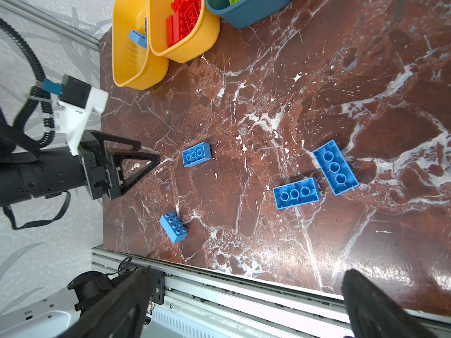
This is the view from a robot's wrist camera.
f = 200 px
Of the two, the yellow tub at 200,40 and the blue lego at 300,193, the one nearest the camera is the blue lego.
